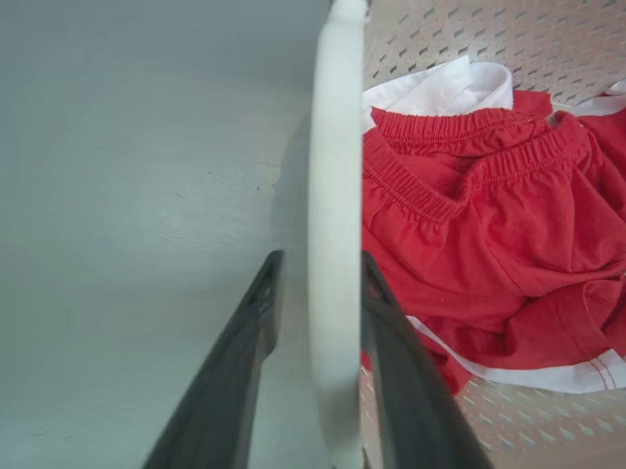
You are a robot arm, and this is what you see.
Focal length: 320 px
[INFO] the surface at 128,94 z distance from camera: 21 cm
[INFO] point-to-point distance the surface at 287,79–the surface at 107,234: 16 cm
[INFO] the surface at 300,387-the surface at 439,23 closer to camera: The surface at 439,23
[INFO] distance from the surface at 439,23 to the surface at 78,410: 33 cm
